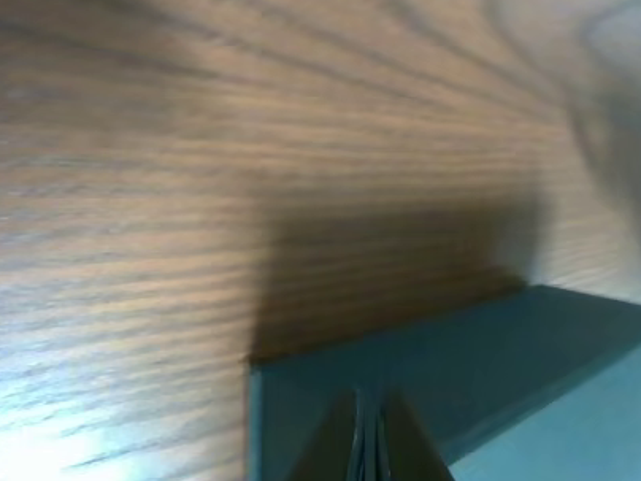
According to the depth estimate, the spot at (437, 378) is 18 centimeters from the camera.
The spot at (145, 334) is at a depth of 16 centimeters.
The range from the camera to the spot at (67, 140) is 14 centimeters.
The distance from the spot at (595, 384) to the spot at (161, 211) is 16 centimeters.
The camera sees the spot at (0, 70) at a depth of 13 centimeters.
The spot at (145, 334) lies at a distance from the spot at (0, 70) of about 8 centimeters.
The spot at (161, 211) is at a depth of 16 centimeters.
